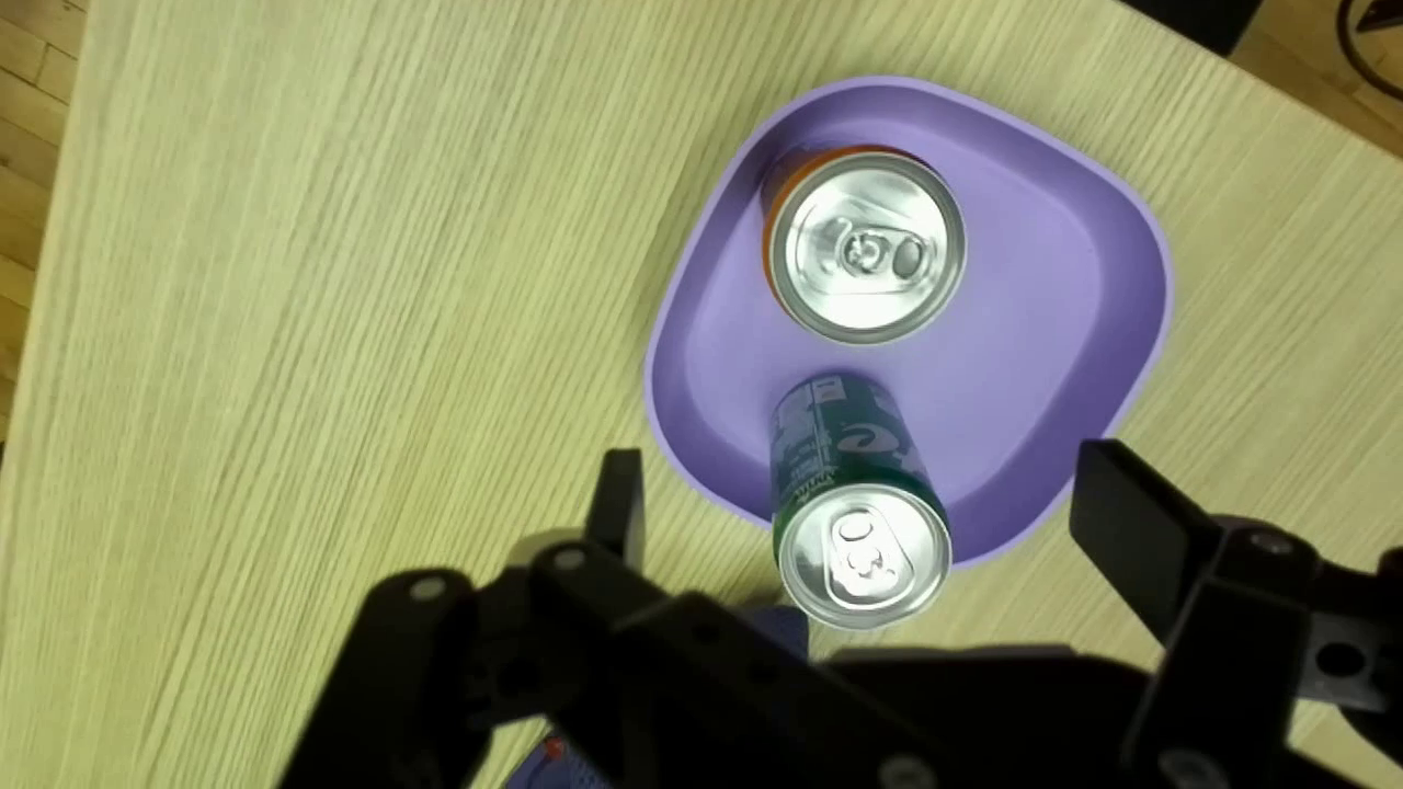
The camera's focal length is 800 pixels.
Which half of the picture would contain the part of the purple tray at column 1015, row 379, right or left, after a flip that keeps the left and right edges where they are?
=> right
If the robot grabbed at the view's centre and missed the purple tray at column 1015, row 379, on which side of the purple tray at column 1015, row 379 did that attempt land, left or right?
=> left
